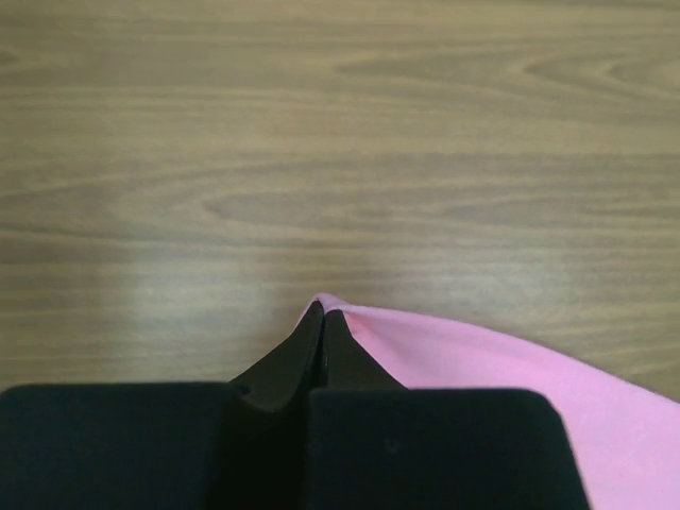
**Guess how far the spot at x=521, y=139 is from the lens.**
It's 0.214 metres away.

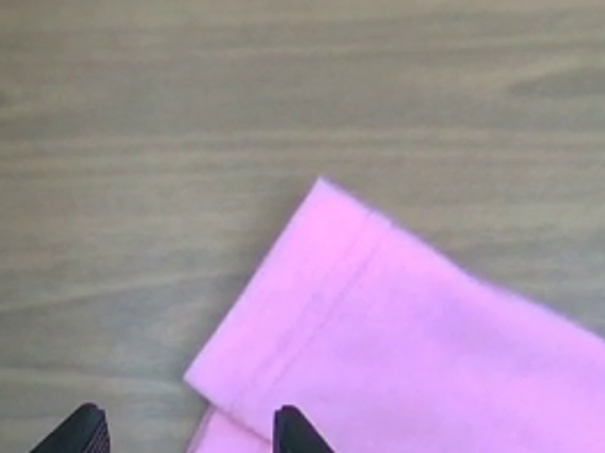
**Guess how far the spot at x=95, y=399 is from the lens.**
It's 0.249 metres away.

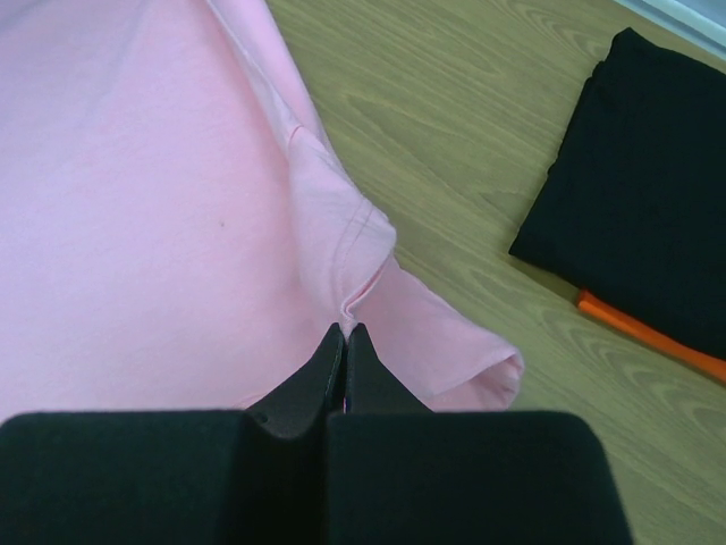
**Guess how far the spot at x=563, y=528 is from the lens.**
It's 0.029 metres away.

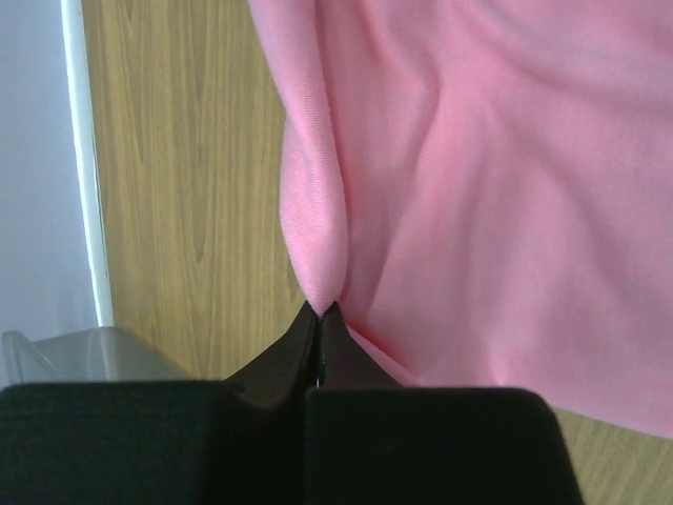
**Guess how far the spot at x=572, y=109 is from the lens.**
It's 0.140 metres away.

